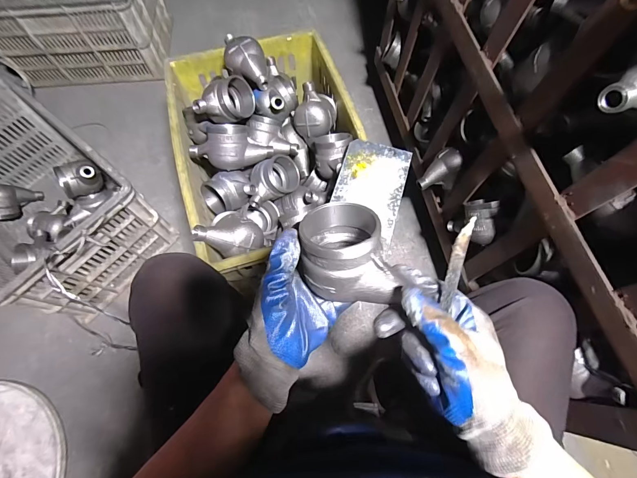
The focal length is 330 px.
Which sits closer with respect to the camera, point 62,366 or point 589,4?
point 589,4

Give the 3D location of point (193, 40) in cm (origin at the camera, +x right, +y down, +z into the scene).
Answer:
(-43.2, -68.2, 112.0)

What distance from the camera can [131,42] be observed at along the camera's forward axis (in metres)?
0.945

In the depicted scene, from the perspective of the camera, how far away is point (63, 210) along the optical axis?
83.7cm

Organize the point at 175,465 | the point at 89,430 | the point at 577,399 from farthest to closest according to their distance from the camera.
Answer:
1. the point at 89,430
2. the point at 577,399
3. the point at 175,465

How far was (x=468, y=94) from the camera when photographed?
589 millimetres

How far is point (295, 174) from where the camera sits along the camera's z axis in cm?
69.1

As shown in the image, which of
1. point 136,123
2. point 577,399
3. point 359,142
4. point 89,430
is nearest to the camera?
point 577,399

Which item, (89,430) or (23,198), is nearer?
(89,430)

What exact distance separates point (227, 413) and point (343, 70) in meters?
1.121

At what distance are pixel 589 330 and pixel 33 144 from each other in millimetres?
1274

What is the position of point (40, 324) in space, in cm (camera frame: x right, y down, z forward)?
(-69.8, 21.3, 81.5)

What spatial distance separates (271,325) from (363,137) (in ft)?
1.495

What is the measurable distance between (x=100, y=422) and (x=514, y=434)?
853 mm

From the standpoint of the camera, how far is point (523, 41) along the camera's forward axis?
0.495 meters

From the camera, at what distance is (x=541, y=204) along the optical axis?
1.475ft

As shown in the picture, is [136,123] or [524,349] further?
[136,123]

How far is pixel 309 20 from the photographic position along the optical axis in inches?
46.69

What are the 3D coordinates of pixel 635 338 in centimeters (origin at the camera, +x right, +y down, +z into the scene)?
(35.3, 11.1, 36.2)

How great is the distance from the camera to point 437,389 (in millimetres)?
272

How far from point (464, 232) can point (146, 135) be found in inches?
41.50

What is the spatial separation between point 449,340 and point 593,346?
34.7cm

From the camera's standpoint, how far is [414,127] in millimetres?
819
